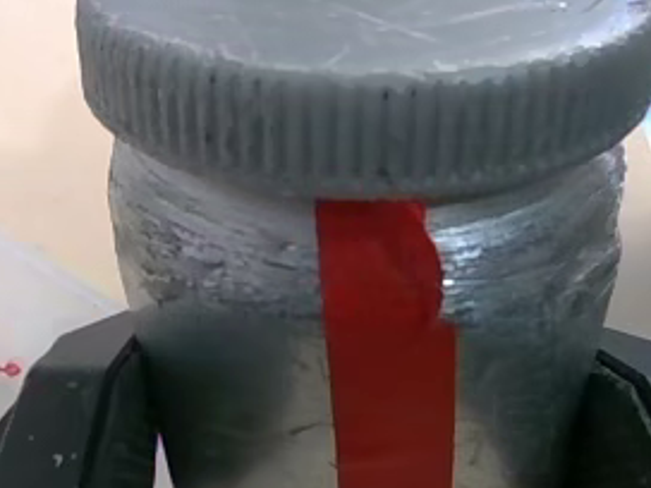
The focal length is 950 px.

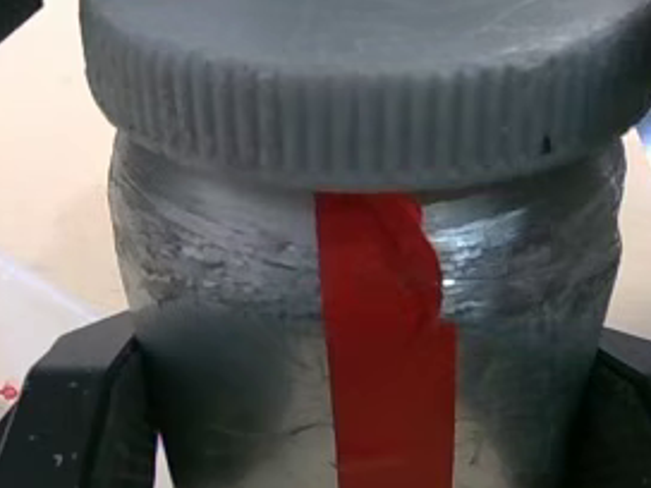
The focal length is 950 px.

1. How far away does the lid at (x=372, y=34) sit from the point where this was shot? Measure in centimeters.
6.7 cm.
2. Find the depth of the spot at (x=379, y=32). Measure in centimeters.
6.7 cm.
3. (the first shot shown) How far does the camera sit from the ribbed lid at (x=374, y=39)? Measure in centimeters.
6.6 cm.
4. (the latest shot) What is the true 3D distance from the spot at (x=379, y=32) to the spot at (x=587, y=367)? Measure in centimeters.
3.5 cm.
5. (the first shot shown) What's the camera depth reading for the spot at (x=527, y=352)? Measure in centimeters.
7.2 cm.
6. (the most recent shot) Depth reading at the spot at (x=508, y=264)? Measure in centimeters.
7.0 cm.
